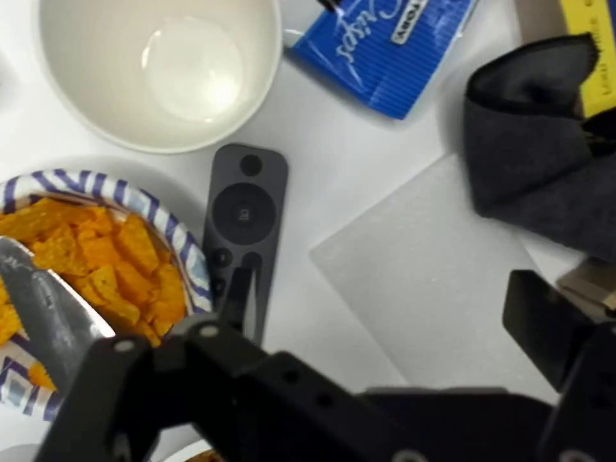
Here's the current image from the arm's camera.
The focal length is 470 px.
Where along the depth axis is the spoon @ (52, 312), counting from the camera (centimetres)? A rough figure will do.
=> About 27 cm
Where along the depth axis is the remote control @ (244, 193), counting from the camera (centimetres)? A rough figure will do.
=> About 29 cm
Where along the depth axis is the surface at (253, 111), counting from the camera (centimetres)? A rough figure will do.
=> About 18 cm
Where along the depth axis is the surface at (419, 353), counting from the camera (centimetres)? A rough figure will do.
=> About 33 cm
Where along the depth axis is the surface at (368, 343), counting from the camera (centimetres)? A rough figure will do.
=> About 32 cm
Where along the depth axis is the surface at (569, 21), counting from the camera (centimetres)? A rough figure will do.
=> About 26 cm
